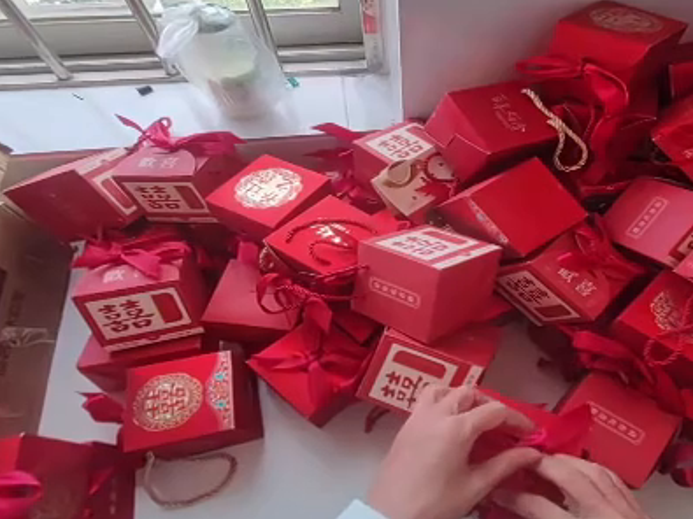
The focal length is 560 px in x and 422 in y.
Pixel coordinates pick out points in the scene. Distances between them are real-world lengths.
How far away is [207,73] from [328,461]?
21.72 inches

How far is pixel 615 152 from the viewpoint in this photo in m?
0.498

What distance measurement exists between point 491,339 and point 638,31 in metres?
0.394

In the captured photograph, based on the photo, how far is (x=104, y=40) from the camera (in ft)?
2.353

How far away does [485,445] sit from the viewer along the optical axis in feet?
1.358

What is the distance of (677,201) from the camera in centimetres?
47.6

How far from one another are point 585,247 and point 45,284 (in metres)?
0.604

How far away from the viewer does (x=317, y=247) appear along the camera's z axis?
531 mm

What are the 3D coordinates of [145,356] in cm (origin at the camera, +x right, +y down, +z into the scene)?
(-19.3, 12.2, 63.1)

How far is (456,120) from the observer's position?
1.609ft

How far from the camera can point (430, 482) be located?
34.5 centimetres

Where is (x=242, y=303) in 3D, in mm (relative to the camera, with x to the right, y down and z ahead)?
(-100, 54, 609)

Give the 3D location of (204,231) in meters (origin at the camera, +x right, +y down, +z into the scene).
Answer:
(-0.159, -0.048, 0.687)

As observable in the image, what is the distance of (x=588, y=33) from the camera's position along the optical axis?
420mm

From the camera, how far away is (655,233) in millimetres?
483
